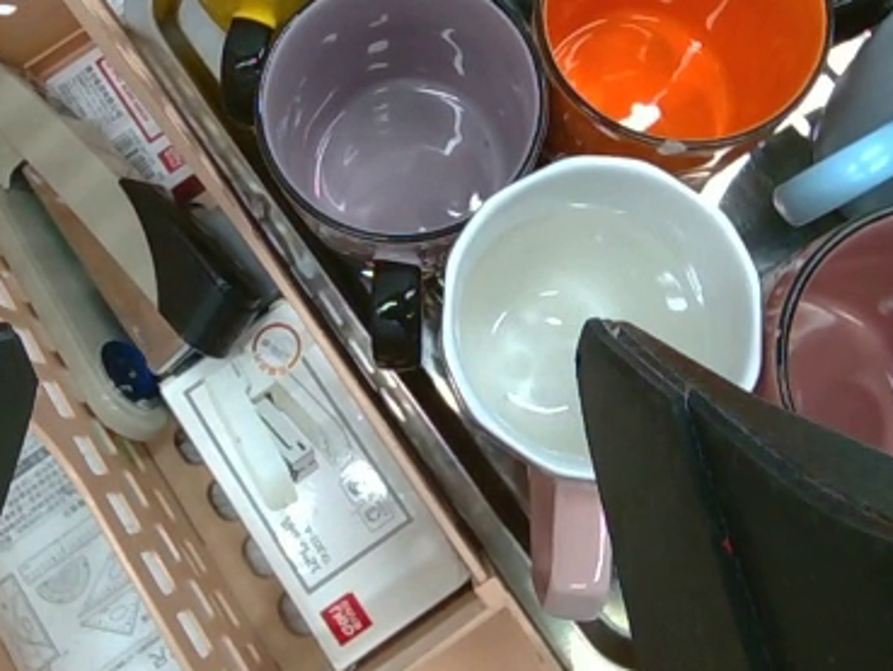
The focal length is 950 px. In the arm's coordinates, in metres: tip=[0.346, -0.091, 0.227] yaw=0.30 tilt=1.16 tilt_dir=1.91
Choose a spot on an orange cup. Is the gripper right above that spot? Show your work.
Orange cup: at (686, 8)
Where the gripper would land: (367, 424)
Gap right in the image: about 0.117 m
Gap up in the image: about 0.148 m
Image right, in the arm's axes = (cos(yaw), sin(yaw)) = (cos(0.30), sin(0.30)) = (0.955, 0.296)
Image up, in the arm's axes = (-sin(yaw), cos(yaw)) = (-0.296, 0.955)
Move = gap right * image right + gap up * image up = 0.117 * (0.955, 0.296) + 0.148 * (-0.296, 0.955) = (0.068, 0.176) m
New position = tip + move = (0.346, -0.091) + (0.068, 0.176) = (0.414, 0.085) m
Distance to move = sqrt(0.068^2 + 0.176^2) = 0.189 m
Lined up (within 0.02 m)? 0.189 >= 0.02, so no
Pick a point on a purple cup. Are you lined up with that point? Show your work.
Purple cup: at (400, 85)
Where the gripper would land: (367, 424)
Gap right in the image: about 0.012 m
Gap up in the image: about 0.129 m
Image right, in the arm's axes = (cos(yaw), sin(yaw)) = (cos(0.30), sin(0.30)) = (0.955, 0.296)
Image up, in the arm's axes = (-sin(yaw), cos(yaw)) = (-0.296, 0.955)
Move = gap right * image right + gap up * image up = 0.012 * (0.955, 0.296) + 0.129 * (-0.296, 0.955) = (-0.027, 0.127) m
New position = tip + move = (0.346, -0.091) + (-0.027, 0.127) = (0.319, 0.036) m
Distance to move = sqrt((-0.027)^2 + 0.127^2) = 0.130 m
Lined up (within 0.02 m)? 0.130 >= 0.02, so no
